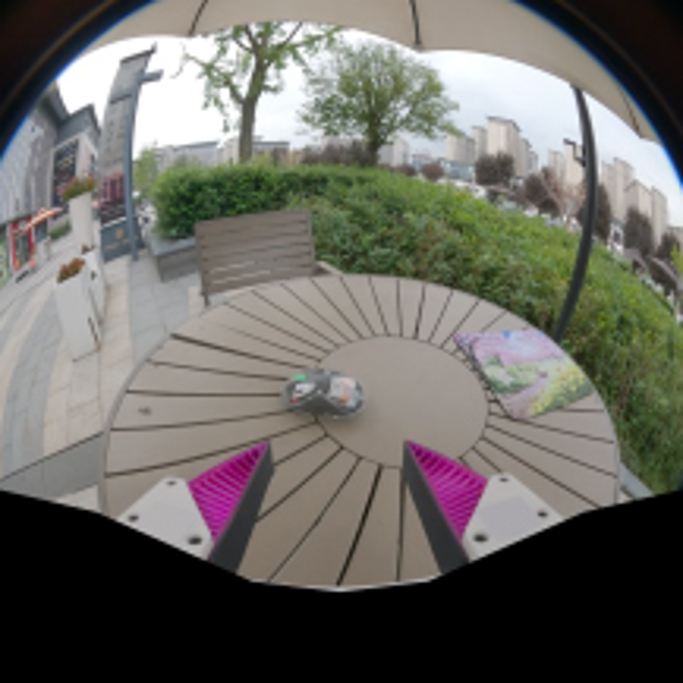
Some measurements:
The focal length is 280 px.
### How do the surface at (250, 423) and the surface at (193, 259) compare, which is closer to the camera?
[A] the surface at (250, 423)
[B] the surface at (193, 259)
[A]

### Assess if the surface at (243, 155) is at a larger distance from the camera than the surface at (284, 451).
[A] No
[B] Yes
[B]

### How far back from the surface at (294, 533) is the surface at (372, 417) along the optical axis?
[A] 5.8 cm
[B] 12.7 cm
[B]

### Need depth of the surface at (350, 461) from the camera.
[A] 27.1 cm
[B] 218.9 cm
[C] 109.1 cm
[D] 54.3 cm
[A]

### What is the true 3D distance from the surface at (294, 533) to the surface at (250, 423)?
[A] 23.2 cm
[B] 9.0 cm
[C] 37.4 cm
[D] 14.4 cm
[D]

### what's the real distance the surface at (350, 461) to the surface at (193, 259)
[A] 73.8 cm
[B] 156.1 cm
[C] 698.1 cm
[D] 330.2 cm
[D]

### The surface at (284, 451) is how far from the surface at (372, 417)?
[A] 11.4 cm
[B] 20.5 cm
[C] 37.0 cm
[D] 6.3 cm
[A]

